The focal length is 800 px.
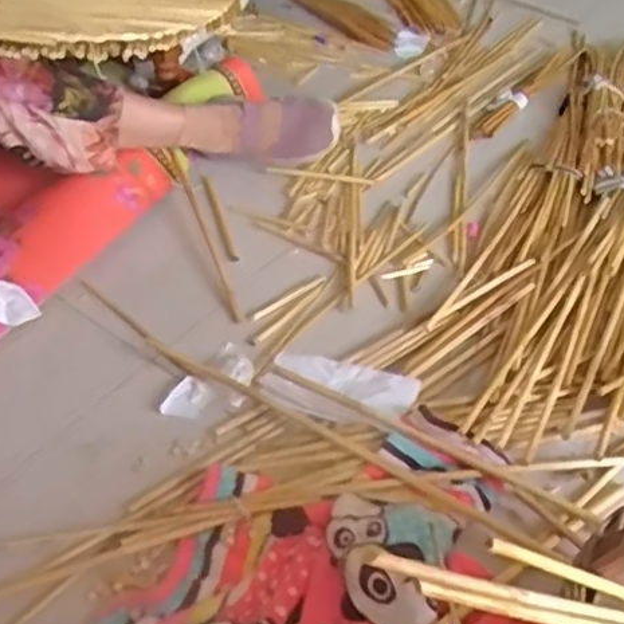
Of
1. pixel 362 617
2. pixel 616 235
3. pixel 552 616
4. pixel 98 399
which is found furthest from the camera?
pixel 616 235

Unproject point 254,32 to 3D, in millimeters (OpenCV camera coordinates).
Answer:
(-112, -545, 1559)

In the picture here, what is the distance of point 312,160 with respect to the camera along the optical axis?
1.26m

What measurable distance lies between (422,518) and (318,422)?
18.2 cm

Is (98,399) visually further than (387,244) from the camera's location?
No

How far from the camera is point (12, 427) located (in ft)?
2.97

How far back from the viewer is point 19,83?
1022 mm

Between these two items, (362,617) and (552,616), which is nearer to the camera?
(552,616)

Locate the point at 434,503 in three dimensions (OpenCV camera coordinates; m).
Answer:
(0.130, 0.204, 0.848)

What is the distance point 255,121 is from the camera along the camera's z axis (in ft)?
3.95

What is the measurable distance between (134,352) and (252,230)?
0.944ft

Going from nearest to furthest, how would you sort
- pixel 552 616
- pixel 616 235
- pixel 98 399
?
pixel 552 616
pixel 98 399
pixel 616 235

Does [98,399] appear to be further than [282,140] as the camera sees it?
No

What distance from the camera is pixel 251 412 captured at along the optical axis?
0.94 metres

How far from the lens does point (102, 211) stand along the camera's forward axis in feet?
3.77

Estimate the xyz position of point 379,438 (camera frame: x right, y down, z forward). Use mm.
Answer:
(77, 144, 911)

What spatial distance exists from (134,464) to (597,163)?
848 millimetres

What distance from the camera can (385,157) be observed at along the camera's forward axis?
130.5 cm

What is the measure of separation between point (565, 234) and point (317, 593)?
650mm

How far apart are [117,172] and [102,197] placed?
1.67 inches

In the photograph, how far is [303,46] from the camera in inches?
62.31

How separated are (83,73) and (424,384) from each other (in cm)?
59.5

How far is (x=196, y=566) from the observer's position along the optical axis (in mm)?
795
